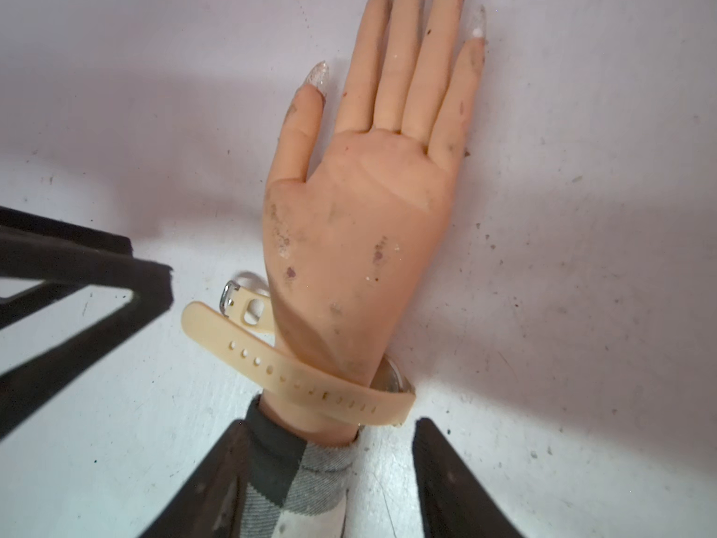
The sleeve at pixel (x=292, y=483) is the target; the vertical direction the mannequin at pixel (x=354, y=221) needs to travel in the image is down.
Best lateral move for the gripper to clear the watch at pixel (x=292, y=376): right.
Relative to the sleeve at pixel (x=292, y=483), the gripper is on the right.
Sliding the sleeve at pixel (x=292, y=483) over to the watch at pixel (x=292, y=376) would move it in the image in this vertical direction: up.
